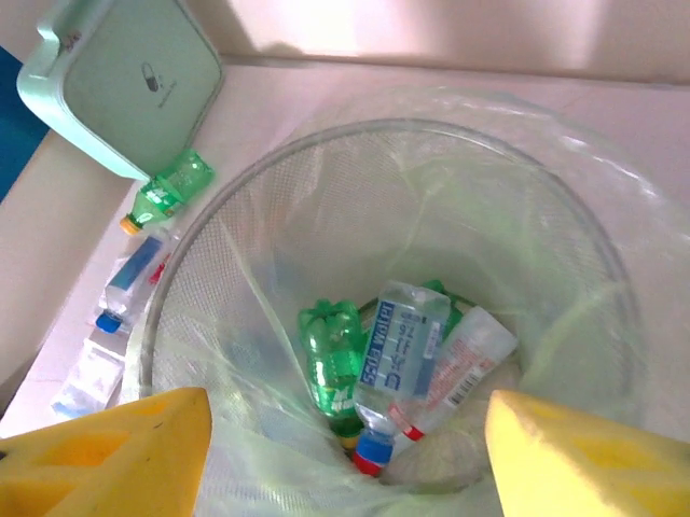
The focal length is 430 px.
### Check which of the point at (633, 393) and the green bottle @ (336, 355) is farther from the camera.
green bottle @ (336, 355)

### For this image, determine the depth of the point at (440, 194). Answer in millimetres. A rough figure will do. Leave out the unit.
306

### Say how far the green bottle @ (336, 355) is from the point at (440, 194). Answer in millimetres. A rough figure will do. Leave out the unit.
184

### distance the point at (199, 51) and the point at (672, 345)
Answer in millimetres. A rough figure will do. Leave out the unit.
738

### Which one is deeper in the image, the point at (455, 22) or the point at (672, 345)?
point at (455, 22)

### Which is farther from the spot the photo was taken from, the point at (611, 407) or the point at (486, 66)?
point at (486, 66)

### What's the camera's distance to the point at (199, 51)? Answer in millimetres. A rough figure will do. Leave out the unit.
689

